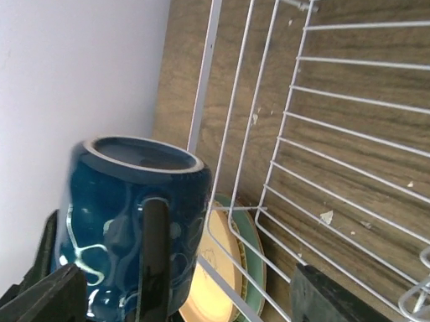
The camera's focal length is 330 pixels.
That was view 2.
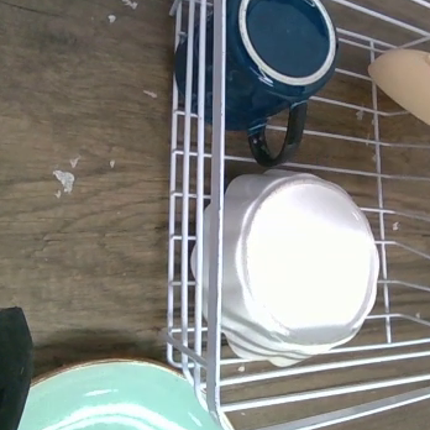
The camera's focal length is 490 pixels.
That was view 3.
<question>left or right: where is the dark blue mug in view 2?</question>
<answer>Left.</answer>
